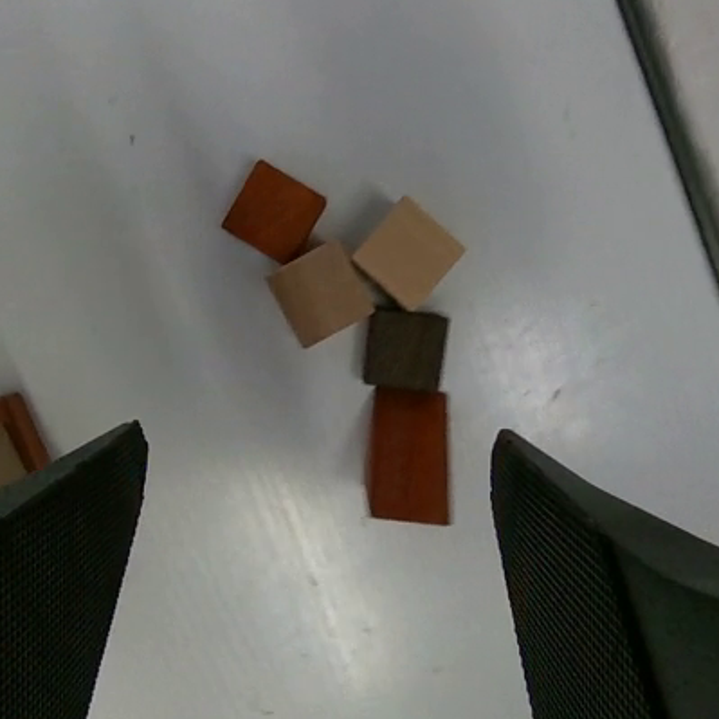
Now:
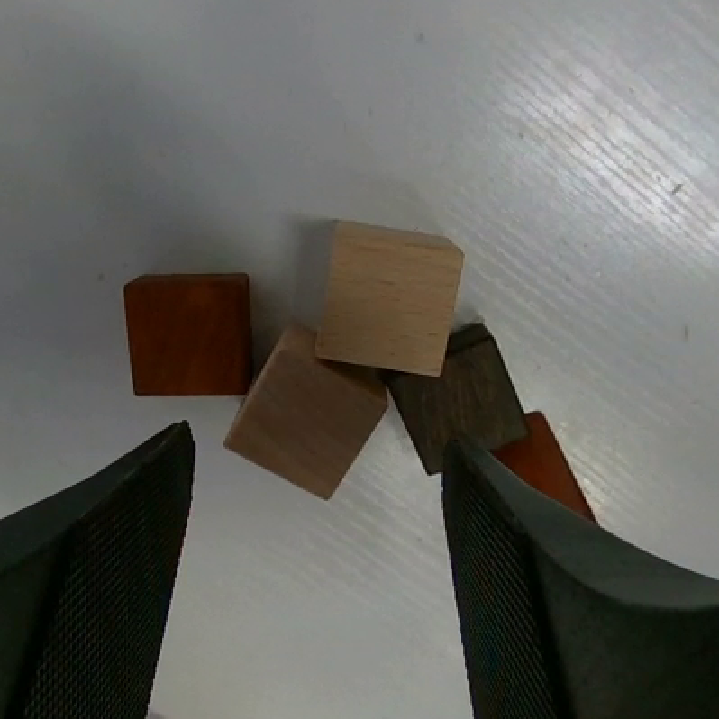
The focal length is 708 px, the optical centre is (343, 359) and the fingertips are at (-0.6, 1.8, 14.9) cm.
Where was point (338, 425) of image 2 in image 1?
[338, 306]
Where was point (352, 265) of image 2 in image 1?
[403, 219]
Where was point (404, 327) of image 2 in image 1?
[411, 269]
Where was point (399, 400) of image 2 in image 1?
[374, 321]
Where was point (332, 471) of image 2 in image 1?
[317, 331]
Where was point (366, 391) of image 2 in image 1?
[367, 295]
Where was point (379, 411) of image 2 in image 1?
[363, 314]
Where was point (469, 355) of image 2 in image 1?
[430, 321]
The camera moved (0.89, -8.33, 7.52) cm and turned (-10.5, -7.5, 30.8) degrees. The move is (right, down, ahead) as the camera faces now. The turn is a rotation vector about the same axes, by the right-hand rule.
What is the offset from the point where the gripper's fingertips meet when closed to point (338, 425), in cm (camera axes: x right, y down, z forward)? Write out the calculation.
Match in image 1: (338, 306)
Lens distortion: small
Without the rotation = (338, 306) rotated by (10.5, 7.5, -30.8) degrees = (366, 163)
Shift in y = 163 - 425 = -262 px
Pixels from centre = 163 - 359 = -196 px
Depth = (focal length · move down - pixels from centre · move ahead) / shift = (708 · (-8.33) - (-196) · 7.52) / (-262) = (-5897.64 - (-1473.92)) / (-262) = -4423.72 / (-262) = 16.9 cm
Right of the camera = (x - centre x) · depth / focal length = (338 - 343) · 16.9 / 708 = -0.1 cm
Down from the camera = (y - centre y) · depth / focal length = (425 - 359) · 16.9 / 708 = 1.6 cm
From the fingertips = (right, down, depth) - fingertips = (-0.1, 1.6, 16.9) - (-0.6, 1.8, 14.9) = (0.5, -0.2, 2.0) cm
Between the fingers? maybe
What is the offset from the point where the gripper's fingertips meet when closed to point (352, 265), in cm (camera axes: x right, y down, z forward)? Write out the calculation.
Match in image 1: (403, 219)
Lens distortion: small
Without the rotation = (403, 219) rotated by (10.5, 7.5, -30.8) degrees = (377, 43)
Shift in y = 43 - 265 = -222 px
Pixels from centre = 43 - 359 = -316 px
Depth = (focal length · move down - pixels from centre · move ahead) / shift = (708 · (-8.33) - (-316) · 7.52) / (-222) = (-5897.64 - (-2376.32)) / (-222) = -3521.32 / (-222) = 15.9 cm
Right of the camera = (x - centre x) · depth / focal length = (352 - 343) · 15.9 / 708 = 0.2 cm
Down from the camera = (y - centre y) · depth / focal length = (265 - 359) · 15.9 / 708 = -2.1 cm
From the fingertips = (right, down, depth) - fingertips = (0.2, -2.1, 15.9) - (-0.6, 1.8, 14.9) = (0.8, -3.9, 1.0) cm
Between the fingers? no
